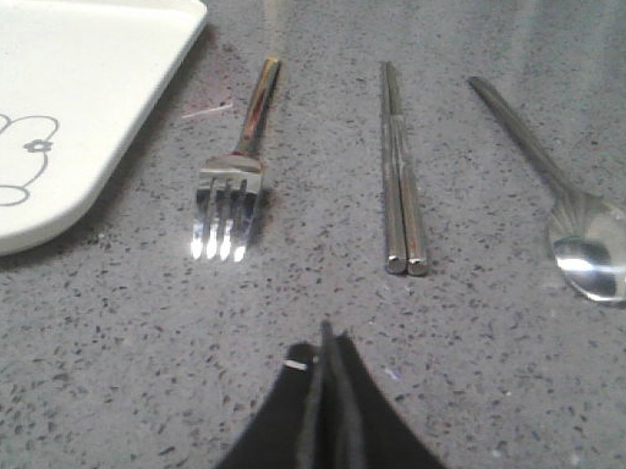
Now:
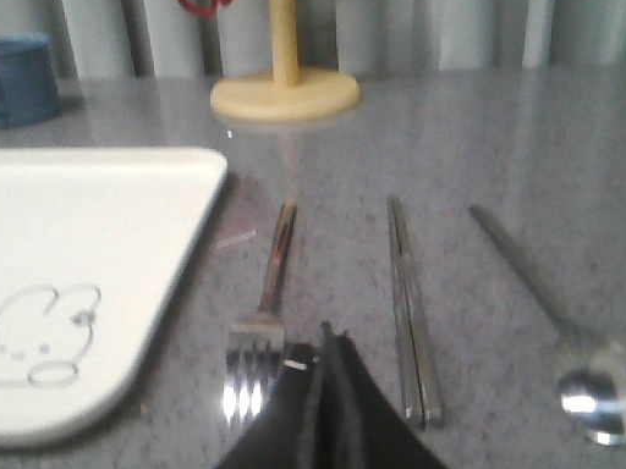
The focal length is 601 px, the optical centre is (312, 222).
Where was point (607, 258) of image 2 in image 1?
[609, 136]
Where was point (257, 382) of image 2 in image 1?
[229, 221]
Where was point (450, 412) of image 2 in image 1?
[435, 262]
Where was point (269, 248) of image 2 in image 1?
[249, 99]
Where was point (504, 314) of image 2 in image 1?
[498, 179]
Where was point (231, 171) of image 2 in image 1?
[210, 22]
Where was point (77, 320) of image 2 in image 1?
[30, 148]
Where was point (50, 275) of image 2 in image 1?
[2, 102]
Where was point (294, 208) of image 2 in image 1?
[278, 64]
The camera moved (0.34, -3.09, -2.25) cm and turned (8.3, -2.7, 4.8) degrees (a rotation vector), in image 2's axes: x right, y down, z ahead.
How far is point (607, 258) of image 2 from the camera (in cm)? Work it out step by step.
Same point in image 1: (609, 136)
Lens distortion: small
With the camera's turn undone = (609, 136) rotated by (-8.3, 2.7, -4.8) degrees = (636, 197)
Parallax in y = 197 - 258 = -61 px
Pixels from centre = 197 - 222 = -25 px
Depth = (focal length * move down - pixels from centre * move ahead) / parallax = (601 * (-3.09) - (-25) * (-2.25)) / (-61) = (-1857.09 - 56.25) / (-61) = -1913.34 / (-61) = 31.4 cm
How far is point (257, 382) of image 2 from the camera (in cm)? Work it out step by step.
Same point in image 1: (229, 221)
Lens distortion: small
With the camera's turn undone = (229, 221) rotated by (-8.3, 2.7, -4.8) degrees = (261, 314)
Parallax in y = 314 - 382 = -68 px
Pixels from centre = 314 - 222 = 92 px
Depth = (focal length * move down - pixels from centre * move ahead) / parallax = (601 * (-3.09) - 92 * (-2.25)) / (-68) = (-1857.09 - (-207)) / (-68) = -1650.09 / (-68) = 24.3 cm
